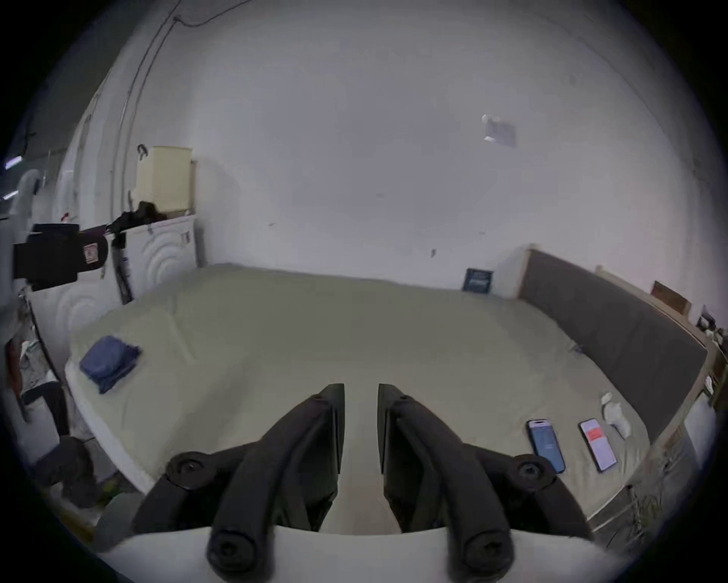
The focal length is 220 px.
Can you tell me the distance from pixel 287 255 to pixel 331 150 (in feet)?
2.231

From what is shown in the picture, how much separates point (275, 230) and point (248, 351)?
36.23 inches

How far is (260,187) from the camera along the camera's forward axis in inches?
44.81

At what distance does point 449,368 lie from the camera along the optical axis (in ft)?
1.746

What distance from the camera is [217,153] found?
1.063 metres

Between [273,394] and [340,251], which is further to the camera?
[340,251]

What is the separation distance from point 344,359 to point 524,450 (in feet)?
1.590

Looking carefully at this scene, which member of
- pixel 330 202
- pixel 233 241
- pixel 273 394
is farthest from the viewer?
pixel 233 241

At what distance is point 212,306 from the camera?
2.350 ft

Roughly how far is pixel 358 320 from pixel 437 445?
0.696 m

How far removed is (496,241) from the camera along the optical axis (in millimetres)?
1101

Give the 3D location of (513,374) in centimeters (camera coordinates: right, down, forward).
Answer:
(42.8, 23.5, 49.1)

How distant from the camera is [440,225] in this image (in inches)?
43.91

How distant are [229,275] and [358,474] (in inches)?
45.89

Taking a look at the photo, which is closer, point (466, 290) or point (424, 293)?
point (424, 293)

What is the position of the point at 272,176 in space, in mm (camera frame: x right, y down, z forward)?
(-552, -698, 1107)

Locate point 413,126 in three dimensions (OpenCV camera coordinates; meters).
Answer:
(0.266, -0.902, 0.929)

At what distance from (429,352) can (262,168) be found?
4.392 ft

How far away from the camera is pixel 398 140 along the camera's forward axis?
38.27 inches

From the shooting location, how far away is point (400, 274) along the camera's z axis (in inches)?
48.69

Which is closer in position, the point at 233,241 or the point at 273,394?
the point at 273,394

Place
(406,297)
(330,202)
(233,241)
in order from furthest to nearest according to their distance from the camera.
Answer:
(233,241) → (330,202) → (406,297)

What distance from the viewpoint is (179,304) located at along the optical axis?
0.686m
